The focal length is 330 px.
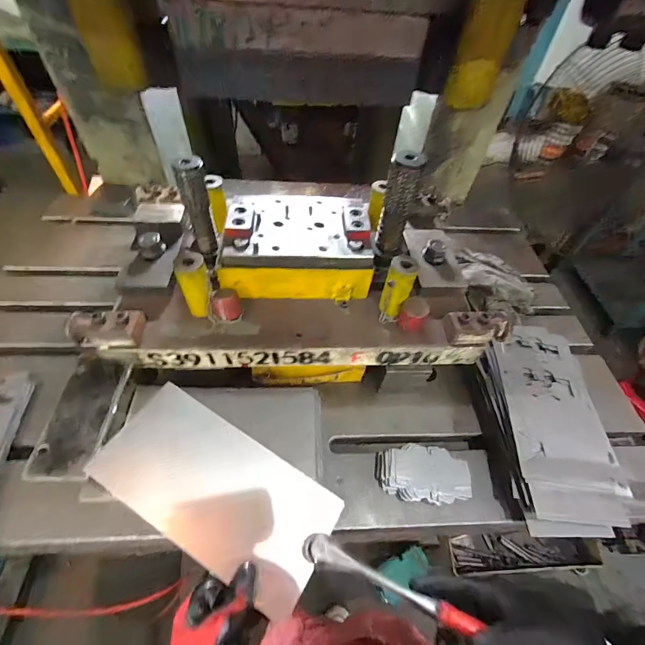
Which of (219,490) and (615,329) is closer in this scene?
(219,490)

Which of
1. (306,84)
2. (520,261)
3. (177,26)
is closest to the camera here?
(177,26)

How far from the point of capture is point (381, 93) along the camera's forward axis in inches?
13.11

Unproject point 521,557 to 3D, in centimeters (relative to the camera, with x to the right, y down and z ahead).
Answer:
(41.0, 48.5, 68.8)

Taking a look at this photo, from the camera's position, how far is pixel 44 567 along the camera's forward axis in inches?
45.56

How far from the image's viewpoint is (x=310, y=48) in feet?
0.974

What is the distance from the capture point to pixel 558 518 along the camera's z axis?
437mm

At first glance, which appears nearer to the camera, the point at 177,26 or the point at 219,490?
the point at 177,26

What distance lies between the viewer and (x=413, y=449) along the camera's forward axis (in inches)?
19.84

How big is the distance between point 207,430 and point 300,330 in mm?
196

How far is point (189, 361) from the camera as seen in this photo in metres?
0.501

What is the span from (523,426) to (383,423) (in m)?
0.211

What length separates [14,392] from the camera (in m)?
0.531

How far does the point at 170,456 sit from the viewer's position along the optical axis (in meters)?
0.361

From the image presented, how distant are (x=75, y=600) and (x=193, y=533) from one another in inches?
54.75

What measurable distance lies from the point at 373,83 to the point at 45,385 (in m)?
0.758

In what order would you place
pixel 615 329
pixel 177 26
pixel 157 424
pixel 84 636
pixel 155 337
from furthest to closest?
pixel 615 329 > pixel 84 636 > pixel 155 337 > pixel 157 424 > pixel 177 26

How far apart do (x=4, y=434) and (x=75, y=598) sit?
1.159m

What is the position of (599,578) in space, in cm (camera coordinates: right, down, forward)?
(112.6, 103.9, 135.5)

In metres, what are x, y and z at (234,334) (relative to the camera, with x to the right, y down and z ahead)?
(-0.131, 0.019, 0.498)

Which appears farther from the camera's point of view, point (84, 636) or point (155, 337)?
point (84, 636)

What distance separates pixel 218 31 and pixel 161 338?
372 millimetres

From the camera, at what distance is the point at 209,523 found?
345 millimetres
